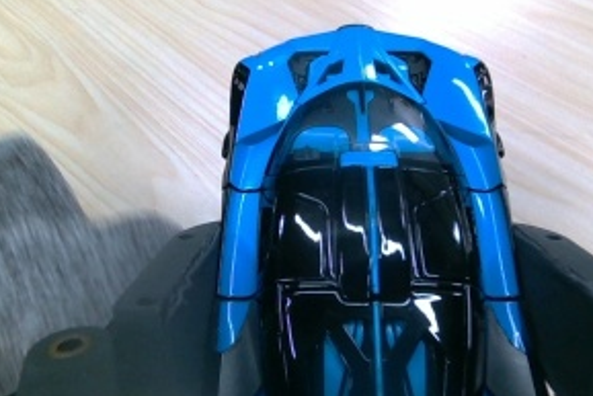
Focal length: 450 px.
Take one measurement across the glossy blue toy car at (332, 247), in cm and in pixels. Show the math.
Real span ≈ 5.4 cm
Edge pixels: (222, 247), (511, 247)
Span in the image = 511 - 222 = 289 px
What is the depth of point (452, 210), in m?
0.082
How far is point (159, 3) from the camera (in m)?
0.311
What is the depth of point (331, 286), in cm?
7.5
